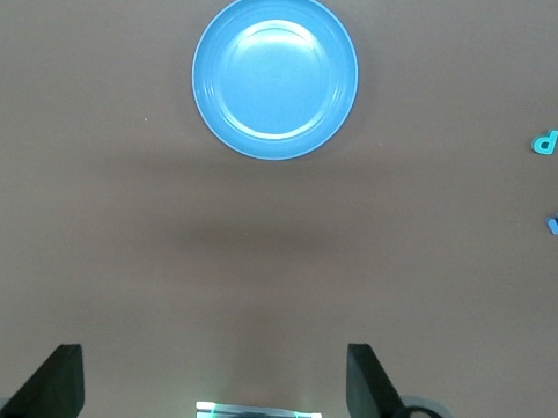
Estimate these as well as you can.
[INFO] end effector lateral offset to the blue plate at (274, 77): right: 0.05 metres
[INFO] fingertip plane to the blue plate at (274, 77): 0.40 metres
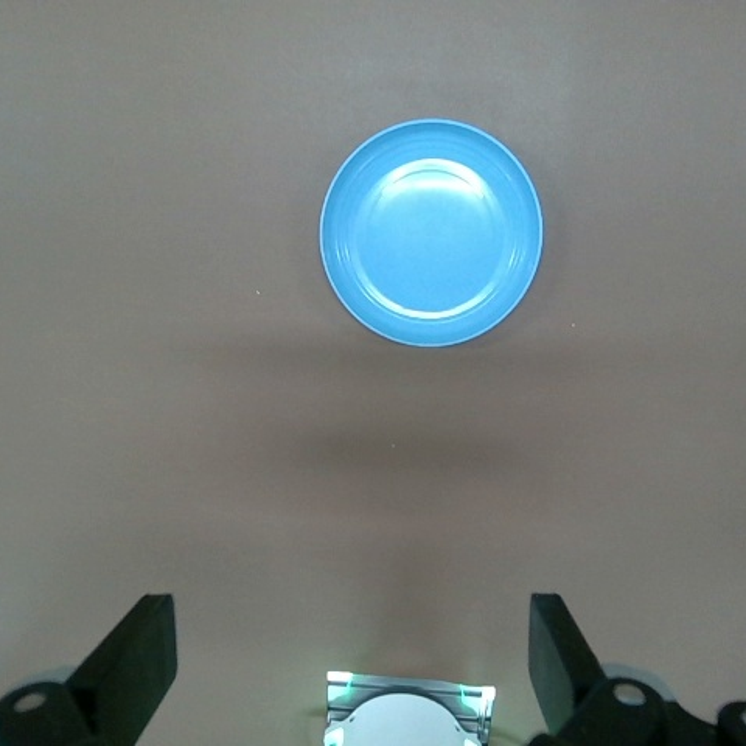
[INFO] end effector lateral offset to the blue plate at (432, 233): right: 0.05 metres
[INFO] fingertip plane to the blue plate: 0.40 metres
